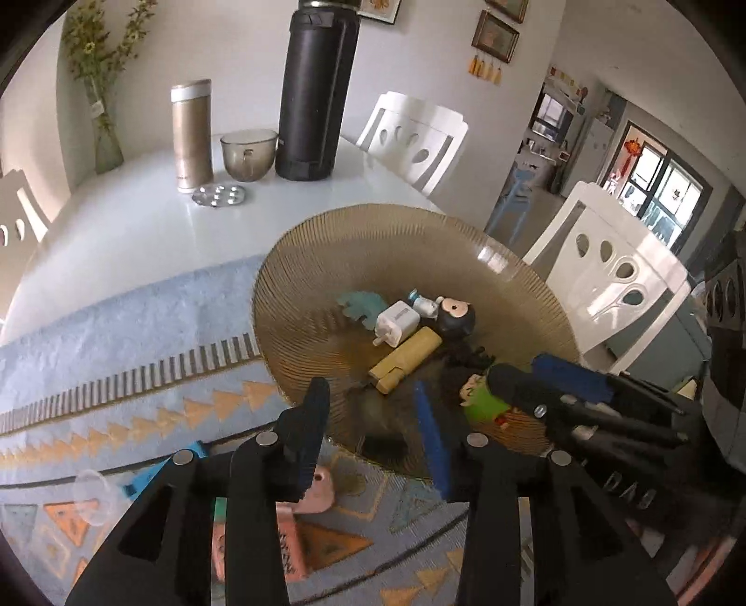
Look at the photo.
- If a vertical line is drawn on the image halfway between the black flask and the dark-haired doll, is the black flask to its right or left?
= left
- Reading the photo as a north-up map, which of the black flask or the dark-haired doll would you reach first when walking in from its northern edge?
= the black flask
